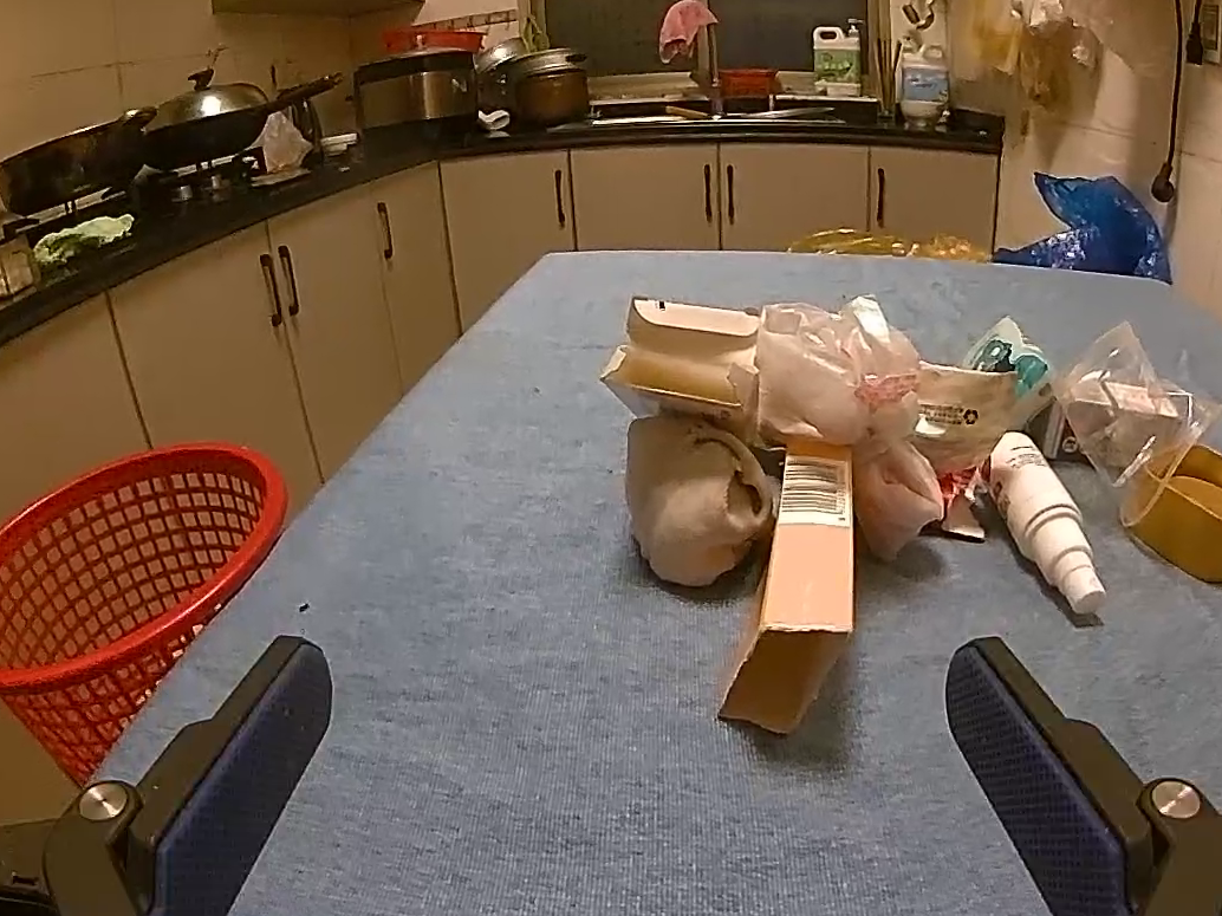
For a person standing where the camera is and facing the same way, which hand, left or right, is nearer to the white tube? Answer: right
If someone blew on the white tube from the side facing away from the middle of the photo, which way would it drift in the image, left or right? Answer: left
